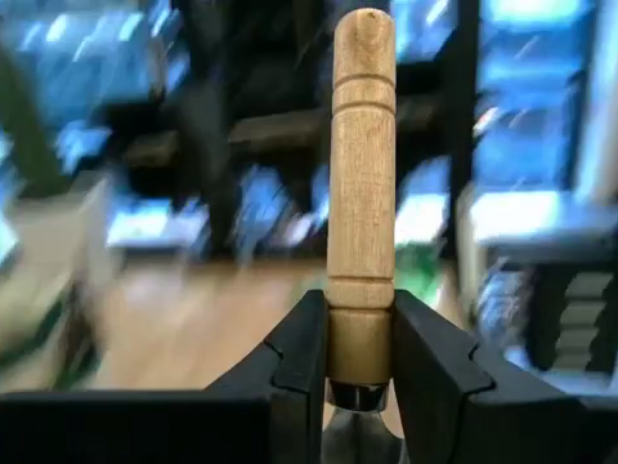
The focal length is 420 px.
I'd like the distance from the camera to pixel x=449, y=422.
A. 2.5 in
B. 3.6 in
A
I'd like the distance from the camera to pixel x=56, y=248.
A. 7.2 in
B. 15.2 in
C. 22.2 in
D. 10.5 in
C
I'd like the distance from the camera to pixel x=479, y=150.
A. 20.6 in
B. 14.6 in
A
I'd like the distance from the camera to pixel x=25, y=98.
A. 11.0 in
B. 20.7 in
B
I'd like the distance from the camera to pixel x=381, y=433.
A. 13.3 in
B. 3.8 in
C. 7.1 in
B
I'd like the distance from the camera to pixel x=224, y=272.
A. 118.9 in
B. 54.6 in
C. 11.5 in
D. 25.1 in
D
